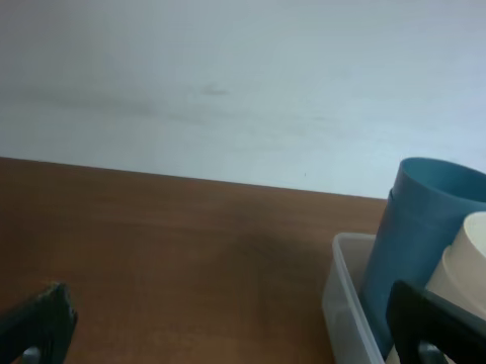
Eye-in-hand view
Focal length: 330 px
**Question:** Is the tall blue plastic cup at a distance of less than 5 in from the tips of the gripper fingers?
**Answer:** nope

